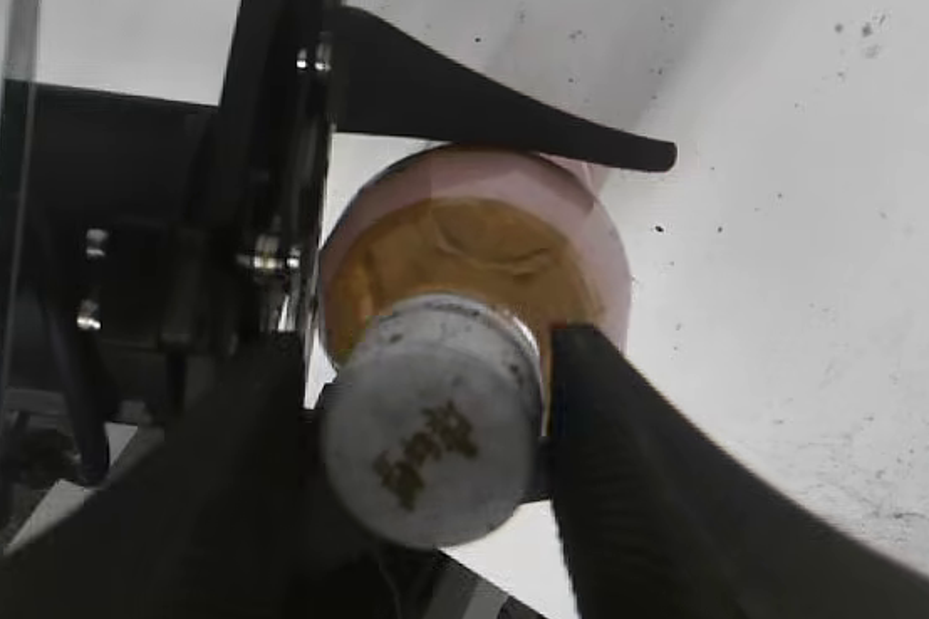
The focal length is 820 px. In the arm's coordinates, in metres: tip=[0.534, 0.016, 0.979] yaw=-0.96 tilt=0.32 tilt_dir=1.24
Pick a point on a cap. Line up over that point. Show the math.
Cap: pixel (433, 435)
Where the gripper would land: (428, 390)
Offset right in the picture ≈ 0.003 m
Offset up in the picture ≈ 0.000 m
Picture right, in the arm's axes = (cos(yaw), sin(yaw)) = (cos(-0.96), sin(-0.96)) = (0.574, -0.819)
Picture up, in the arm's axes = (-sin(yaw), cos(yaw)) = (0.819, 0.574)
Move = offset right × picture right + offset up × picture up = 0.003 × (0.574, -0.819) + 0.000 × (0.819, 0.574) = (0.002, -0.002) m
Target = tip + move = (0.534, 0.016) + (0.002, -0.002) = (0.536, 0.014) m
Distance to move = √(0.002² + (-0.002)²) = 0.003 m
Lined up already (within 0.02 m)? 0.003 < 0.02, so yes
